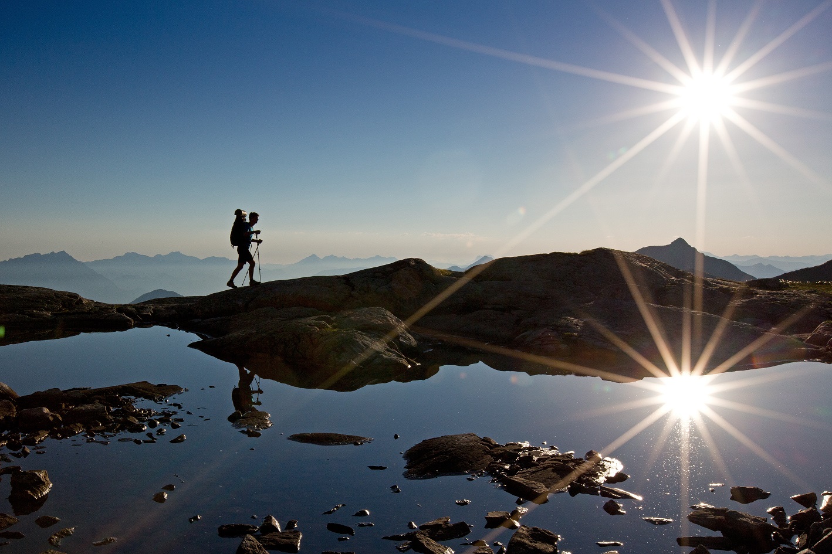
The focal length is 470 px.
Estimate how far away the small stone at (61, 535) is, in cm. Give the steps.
Opposite edges: (72, 527), (53, 546)
Actual size ≈ 41.8 cm
Apparent size = √((72 − 53)² + (546 − 527)²) = 27 px
Depth = focal length × actual size / apparent size = 470 × 41.8 / 27 = 727.6 cm
